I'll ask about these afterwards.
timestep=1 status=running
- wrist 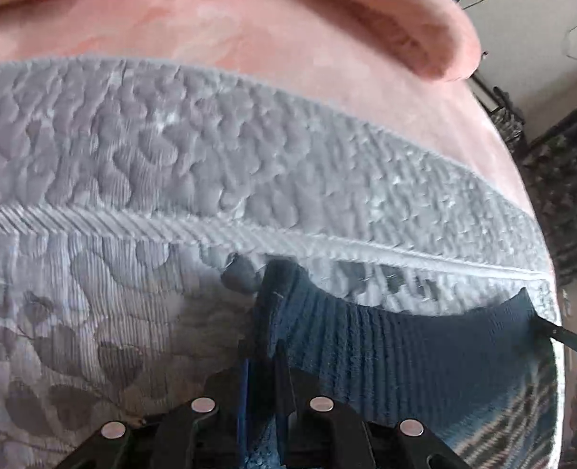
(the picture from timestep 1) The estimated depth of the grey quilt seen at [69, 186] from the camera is 5 inches.
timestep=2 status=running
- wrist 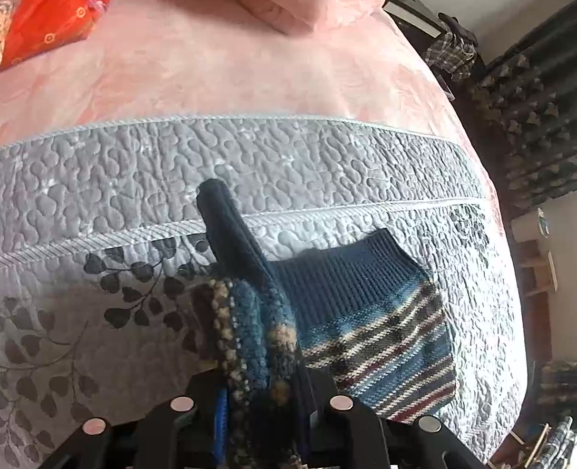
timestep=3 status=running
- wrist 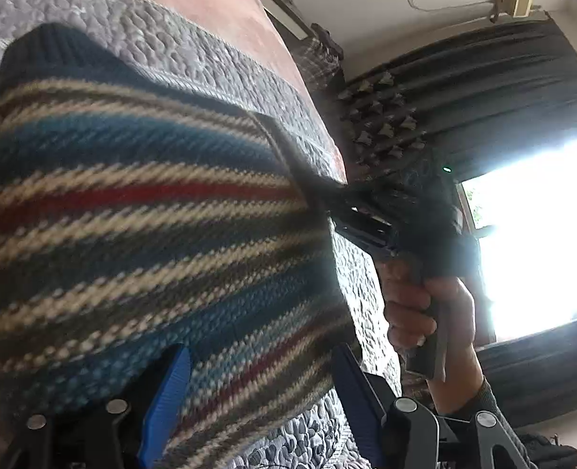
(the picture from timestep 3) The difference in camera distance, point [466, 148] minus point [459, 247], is 63 inches.
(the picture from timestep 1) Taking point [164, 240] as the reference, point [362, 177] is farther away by 4 inches.
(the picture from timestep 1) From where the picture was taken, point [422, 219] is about 10 inches away.
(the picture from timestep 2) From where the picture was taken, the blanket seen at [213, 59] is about 16 inches away.
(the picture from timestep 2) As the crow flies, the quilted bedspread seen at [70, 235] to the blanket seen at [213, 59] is 13 inches.
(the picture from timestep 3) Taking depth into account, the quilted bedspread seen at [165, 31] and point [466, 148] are 87 inches apart.
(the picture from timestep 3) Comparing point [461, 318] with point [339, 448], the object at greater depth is point [339, 448].
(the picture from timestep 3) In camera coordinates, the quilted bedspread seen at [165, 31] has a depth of 11 inches.
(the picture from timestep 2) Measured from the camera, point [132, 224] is 11 inches away.
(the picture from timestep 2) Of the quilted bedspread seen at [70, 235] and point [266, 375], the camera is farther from the quilted bedspread seen at [70, 235].
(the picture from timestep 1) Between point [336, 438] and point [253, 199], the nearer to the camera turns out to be point [336, 438].
